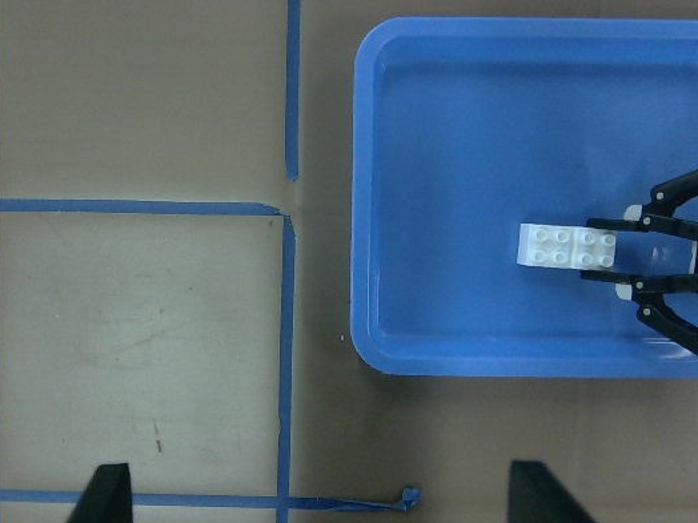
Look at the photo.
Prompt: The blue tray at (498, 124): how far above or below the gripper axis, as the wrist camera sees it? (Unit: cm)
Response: up 11.7 cm

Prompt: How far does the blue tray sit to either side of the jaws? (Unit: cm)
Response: right 16.2 cm

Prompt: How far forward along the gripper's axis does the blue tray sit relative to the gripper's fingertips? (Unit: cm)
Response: around 34.5 cm

